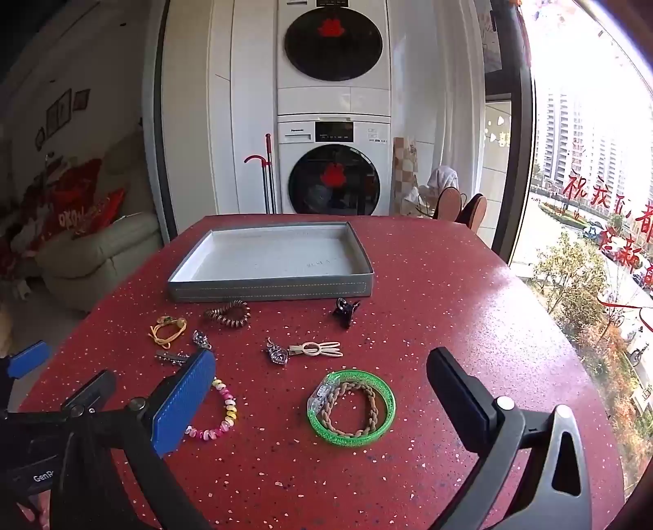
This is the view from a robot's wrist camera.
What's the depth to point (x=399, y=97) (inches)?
approximately 44.7 in
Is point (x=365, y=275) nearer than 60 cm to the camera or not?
yep
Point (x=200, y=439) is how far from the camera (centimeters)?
approximately 16.3 cm
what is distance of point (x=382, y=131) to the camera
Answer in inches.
approximately 43.7 in
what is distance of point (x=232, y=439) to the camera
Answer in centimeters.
approximately 16.8 cm
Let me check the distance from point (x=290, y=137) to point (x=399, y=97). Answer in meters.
approximately 0.702 m
